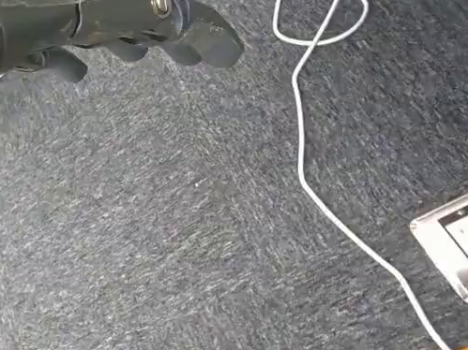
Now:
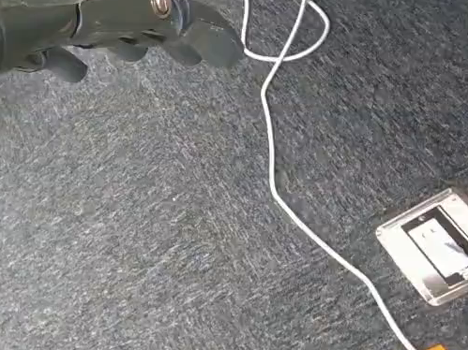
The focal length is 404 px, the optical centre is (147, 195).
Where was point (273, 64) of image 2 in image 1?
[306, 48]
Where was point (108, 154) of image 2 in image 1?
[129, 137]
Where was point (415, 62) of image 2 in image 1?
[460, 47]
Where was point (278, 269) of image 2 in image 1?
[303, 260]
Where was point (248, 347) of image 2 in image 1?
[269, 338]
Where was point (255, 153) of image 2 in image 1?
[284, 139]
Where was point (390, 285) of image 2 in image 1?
[424, 281]
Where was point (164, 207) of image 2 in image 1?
[186, 192]
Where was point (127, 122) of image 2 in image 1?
[150, 104]
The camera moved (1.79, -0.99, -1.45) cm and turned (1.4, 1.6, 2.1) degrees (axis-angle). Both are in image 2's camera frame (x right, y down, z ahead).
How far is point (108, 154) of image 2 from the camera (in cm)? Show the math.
Match in image 1: (129, 137)
Lens distortion: small
Corrected for the turn = (129, 137) rotated by (-1.4, -1.6, -2.1) degrees = (116, 148)
Disparity in x = 116 - 108 = 8 px, too small to triangulate
Depth by eye: about 77.4 cm
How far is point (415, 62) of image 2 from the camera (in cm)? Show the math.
Match in image 1: (460, 47)
Lens distortion: too large to triangulate
Depth by eye: about 53.9 cm
